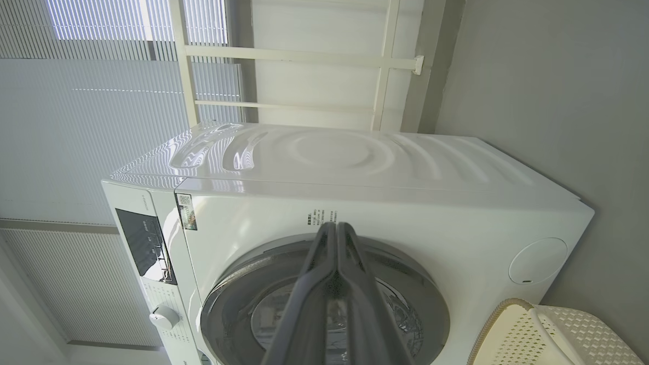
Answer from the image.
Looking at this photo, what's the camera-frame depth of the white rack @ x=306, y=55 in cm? about 99.1 cm
